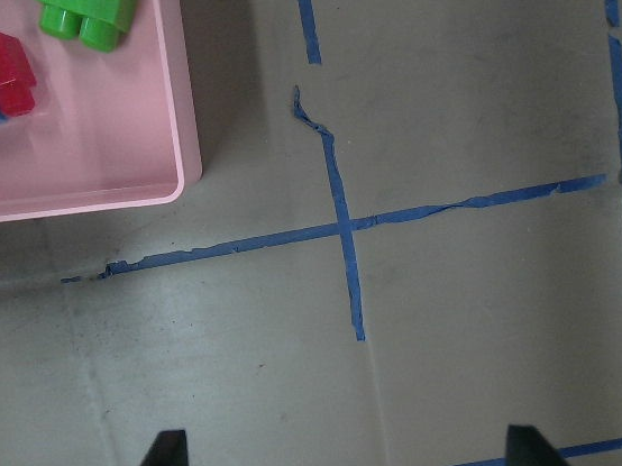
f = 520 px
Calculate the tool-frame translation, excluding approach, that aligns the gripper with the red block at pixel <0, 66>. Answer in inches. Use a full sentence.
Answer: The sideways and vertical offset from the gripper's axis to the red block at pixel <0, 66> is 9.5 in left and 6.7 in up.
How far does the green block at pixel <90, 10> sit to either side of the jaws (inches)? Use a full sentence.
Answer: Seen from the wrist camera, the green block at pixel <90, 10> is offset from the fingertips by 6.7 in left.
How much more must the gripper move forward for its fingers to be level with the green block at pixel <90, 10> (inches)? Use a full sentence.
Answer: Looking down the gripper's axis, the fingertips are behind the green block at pixel <90, 10> by 9.7 in.
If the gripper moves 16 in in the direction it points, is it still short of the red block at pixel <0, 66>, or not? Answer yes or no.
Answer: no
